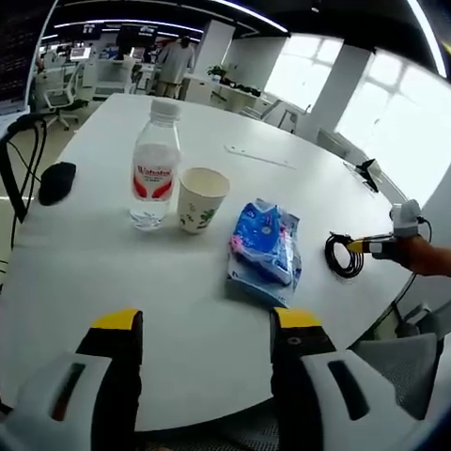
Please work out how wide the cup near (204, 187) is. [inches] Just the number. 2.2
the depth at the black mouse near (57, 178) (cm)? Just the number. 25.6
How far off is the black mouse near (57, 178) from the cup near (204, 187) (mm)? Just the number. 249
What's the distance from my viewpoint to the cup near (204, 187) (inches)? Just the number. 11.5
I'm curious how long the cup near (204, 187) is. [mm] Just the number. 95
